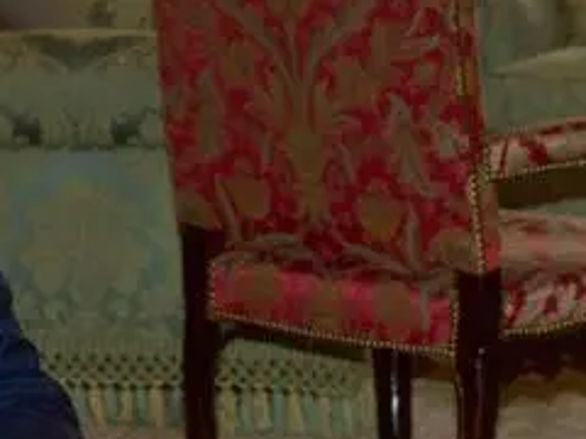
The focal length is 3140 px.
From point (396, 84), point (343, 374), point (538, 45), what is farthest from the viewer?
point (538, 45)

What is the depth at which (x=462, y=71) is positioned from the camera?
450 cm

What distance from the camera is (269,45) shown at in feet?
15.5

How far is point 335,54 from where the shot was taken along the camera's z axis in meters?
4.63

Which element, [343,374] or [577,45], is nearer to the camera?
[343,374]

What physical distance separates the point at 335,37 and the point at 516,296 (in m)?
0.47

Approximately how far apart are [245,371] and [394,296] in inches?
42.2

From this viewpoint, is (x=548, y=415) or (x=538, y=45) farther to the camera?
(x=538, y=45)

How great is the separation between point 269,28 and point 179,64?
23 cm

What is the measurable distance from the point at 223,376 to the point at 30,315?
1.21ft

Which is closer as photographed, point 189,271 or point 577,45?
point 189,271

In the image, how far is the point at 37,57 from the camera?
567 centimetres

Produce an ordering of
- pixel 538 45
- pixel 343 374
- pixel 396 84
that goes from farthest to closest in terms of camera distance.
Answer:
1. pixel 538 45
2. pixel 343 374
3. pixel 396 84

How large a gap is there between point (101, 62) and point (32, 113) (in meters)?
0.16

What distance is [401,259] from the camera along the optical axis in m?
4.71

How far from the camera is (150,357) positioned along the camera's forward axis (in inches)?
227

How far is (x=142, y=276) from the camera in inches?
224

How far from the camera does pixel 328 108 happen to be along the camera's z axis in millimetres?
4678

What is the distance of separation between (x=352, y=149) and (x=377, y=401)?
2.71 ft

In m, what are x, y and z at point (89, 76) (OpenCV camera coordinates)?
(-0.37, -0.26, 5.65)

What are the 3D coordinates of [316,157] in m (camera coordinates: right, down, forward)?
(0.04, -0.09, 4.73)

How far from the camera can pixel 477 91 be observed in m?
4.54

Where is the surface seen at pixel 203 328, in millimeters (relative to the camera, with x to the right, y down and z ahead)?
(-143, 174, 5030)
